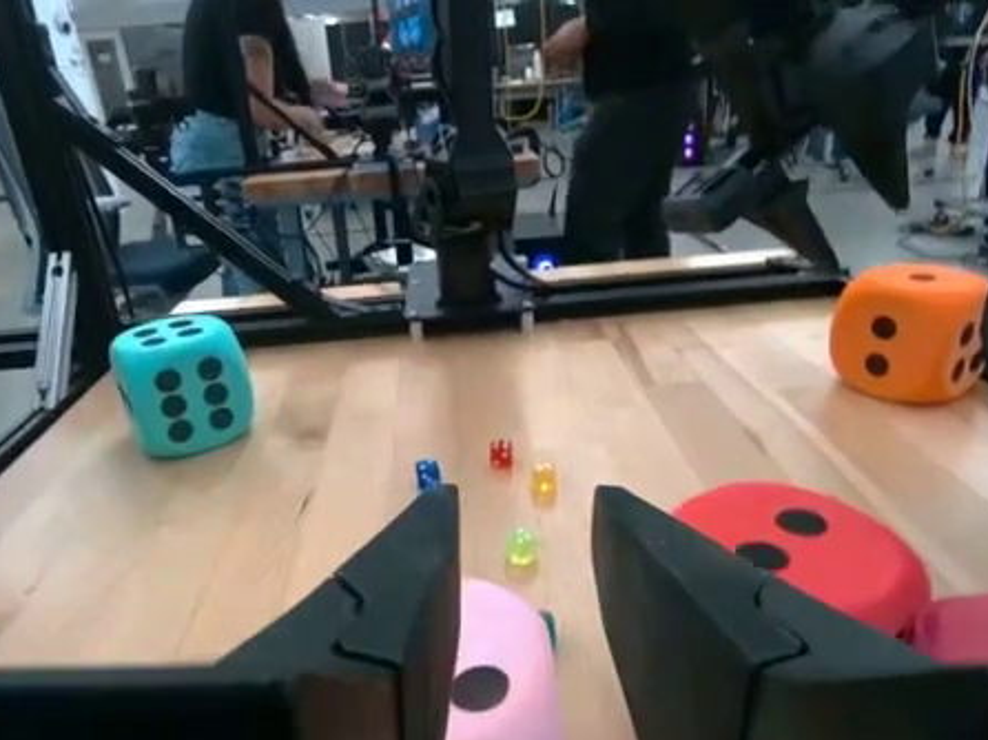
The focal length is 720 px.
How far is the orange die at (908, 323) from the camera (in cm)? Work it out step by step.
Physical size ≈ 9.8 cm
Opposite edges: (902, 402), (913, 265)
Size in pixels = √((913 - 902)² + (402 - 265)²) = 137 px
Depth = focal length · physical size / size in pixels = 720 · 9.8 / 137 = 51.5 cm
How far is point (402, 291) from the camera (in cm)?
79.3
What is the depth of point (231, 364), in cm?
50.2
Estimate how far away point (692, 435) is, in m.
0.481
